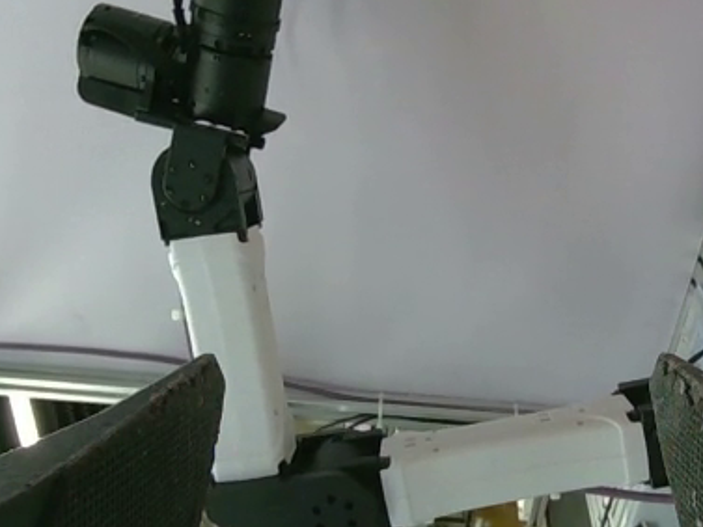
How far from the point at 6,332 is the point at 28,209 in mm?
189

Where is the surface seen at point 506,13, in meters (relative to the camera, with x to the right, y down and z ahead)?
(0.147, -0.238, 0.681)

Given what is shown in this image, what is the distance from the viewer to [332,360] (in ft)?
3.05

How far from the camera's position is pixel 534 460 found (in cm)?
51.5

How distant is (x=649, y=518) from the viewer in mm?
872

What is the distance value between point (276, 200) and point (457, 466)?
0.40 metres

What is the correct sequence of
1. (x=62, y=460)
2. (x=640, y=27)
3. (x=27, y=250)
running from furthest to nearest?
(x=27, y=250) → (x=640, y=27) → (x=62, y=460)

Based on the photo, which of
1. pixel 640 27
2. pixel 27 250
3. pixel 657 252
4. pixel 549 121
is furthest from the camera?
pixel 27 250

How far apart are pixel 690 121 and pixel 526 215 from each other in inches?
7.75

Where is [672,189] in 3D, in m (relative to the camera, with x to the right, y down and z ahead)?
(0.349, -0.081, 0.757)

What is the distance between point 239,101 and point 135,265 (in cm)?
43.3

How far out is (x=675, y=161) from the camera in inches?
29.11

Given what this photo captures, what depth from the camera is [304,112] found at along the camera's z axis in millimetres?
758

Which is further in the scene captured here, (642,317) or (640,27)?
(642,317)

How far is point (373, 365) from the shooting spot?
928 millimetres

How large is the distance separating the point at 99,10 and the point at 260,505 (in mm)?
355

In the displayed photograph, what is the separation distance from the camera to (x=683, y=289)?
82.3cm

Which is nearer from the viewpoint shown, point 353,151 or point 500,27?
point 500,27

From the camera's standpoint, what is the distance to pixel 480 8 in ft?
2.23

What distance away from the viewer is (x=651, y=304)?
83.9cm

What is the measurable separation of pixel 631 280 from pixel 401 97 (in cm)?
34.5

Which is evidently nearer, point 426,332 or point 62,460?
point 62,460

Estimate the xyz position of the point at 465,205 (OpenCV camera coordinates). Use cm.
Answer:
(12.6, -6.3, 79.5)
